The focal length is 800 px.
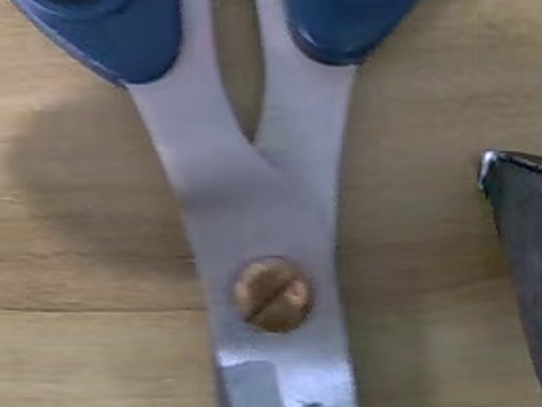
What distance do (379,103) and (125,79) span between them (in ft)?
0.115

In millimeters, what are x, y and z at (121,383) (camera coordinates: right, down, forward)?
(-21, 25, 111)

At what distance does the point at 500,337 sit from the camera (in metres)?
0.111

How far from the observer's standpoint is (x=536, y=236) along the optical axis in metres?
0.095

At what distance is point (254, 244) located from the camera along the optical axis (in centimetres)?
10.5

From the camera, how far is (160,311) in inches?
4.39

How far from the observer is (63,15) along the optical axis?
0.339 feet

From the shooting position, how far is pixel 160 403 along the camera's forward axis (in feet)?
0.365

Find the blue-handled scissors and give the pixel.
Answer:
[216, 11]

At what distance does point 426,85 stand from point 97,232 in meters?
0.050

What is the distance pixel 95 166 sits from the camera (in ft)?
0.366

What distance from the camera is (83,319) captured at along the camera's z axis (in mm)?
111

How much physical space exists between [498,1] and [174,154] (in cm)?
5.0

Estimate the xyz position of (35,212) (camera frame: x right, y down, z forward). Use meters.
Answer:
(-0.034, 0.001, 0.111)

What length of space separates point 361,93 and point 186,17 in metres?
0.026
